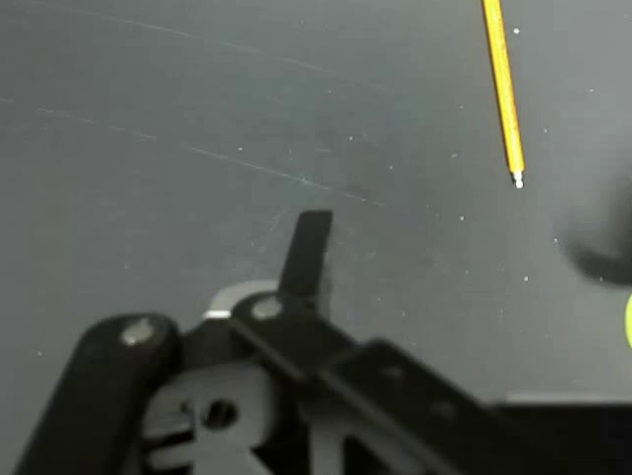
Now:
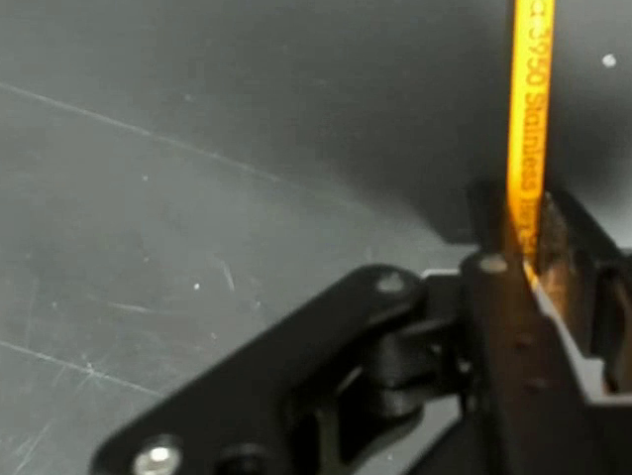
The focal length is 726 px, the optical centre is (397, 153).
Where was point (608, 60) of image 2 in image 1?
[516, 31]
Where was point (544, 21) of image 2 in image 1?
[497, 16]
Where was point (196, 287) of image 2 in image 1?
[350, 138]
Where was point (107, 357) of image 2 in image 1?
[312, 174]
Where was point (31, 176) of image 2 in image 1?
[283, 93]
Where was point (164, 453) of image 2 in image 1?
on the gripper
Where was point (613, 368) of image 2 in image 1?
on the gripper
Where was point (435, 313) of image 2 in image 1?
on the gripper
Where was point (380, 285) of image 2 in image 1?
on the gripper
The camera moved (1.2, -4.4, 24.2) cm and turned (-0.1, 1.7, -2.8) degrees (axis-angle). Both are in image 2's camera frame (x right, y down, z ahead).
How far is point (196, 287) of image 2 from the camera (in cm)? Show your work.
In image 1: (350, 138)
Lens distortion: small
Corrected for the turn = (350, 138) rotated by (0.1, -1.7, 2.8) degrees = (329, 134)
Parallax in y = 134 - 287 = -153 px
Pixels from centre = 134 - 153 = -19 px
Depth = (focal length * move down - pixels from centre * move ahead) / parallax = (726 * (-4.4) - (-19) * 24.2) / (-153) = (-3194.4 - (-459.8)) / (-153) = -2734.6 / (-153) = 17.9 cm
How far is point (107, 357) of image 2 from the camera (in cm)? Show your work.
In image 1: (312, 174)
Lens distortion: small
Corrected for the turn = (312, 174) rotated by (0.1, -1.7, 2.8) degrees = (289, 168)
Parallax in y = 168 - 357 = -189 px
Pixels from centre = 168 - 153 = 15 px
Depth = (focal length * move down - pixels from centre * move ahead) / parallax = (726 * (-4.4) - 15 * 24.2) / (-189) = (-3194.4 - 363) / (-189) = -3557.4 / (-189) = 18.8 cm
